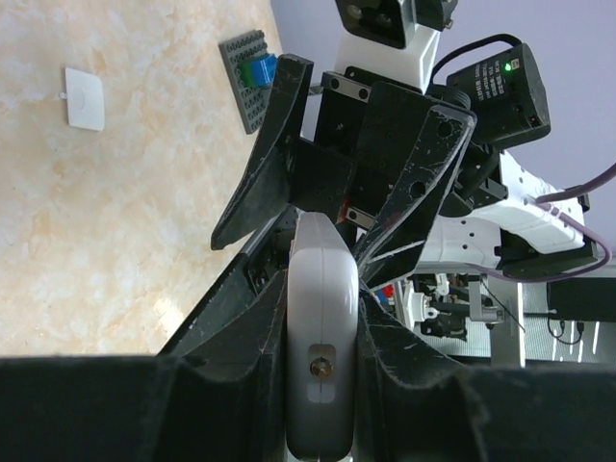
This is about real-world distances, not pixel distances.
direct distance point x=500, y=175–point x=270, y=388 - 0.37 m.
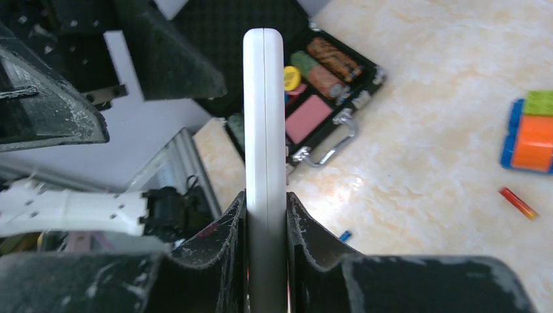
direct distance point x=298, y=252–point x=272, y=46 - 0.08 m.
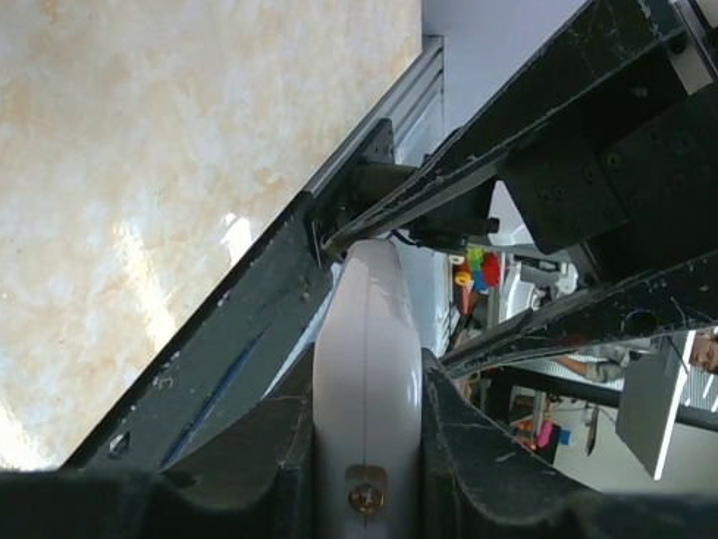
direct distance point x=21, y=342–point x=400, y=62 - 0.54 m.
